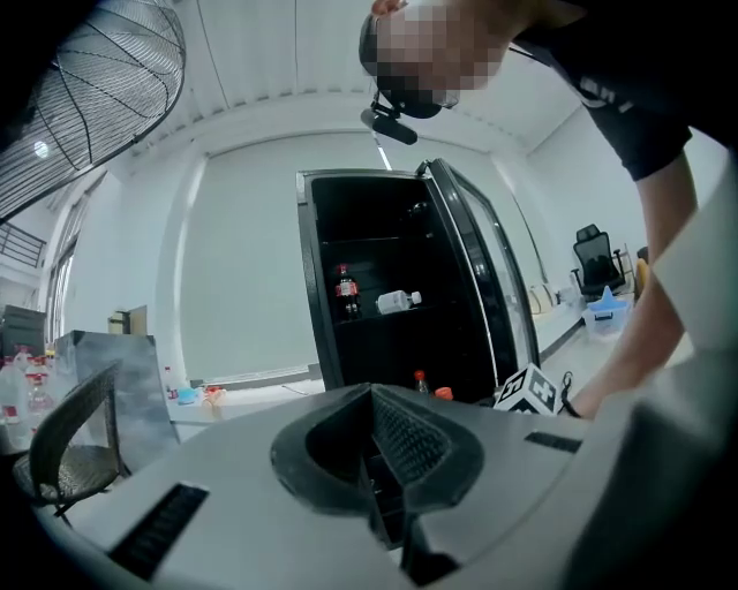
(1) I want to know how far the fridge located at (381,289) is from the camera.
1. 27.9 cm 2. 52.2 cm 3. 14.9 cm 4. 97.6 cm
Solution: 2.
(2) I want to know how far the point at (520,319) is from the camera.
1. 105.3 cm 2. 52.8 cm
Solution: 2.
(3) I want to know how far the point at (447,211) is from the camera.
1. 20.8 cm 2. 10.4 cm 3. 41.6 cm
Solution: 3.
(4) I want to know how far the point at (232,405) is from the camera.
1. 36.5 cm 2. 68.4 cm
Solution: 2.
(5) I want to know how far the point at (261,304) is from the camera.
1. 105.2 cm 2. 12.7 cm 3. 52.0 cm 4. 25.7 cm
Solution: 1.
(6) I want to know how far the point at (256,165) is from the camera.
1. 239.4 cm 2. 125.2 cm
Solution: 2.
